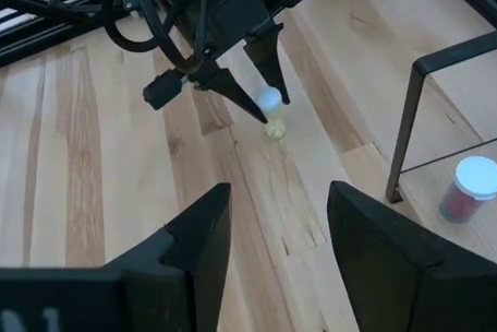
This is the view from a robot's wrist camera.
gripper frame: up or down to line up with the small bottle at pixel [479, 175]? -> To aim directly at the small bottle at pixel [479, 175], the end effector must shift, in its own frame, down.
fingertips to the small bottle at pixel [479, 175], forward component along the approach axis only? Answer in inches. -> For the fingertips to be even with the small bottle at pixel [479, 175], the arm must advance 4.0 inches.
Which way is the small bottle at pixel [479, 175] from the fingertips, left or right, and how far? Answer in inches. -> For the fingers to line up with the small bottle at pixel [479, 175], the hand should shift 5.2 inches to the right.
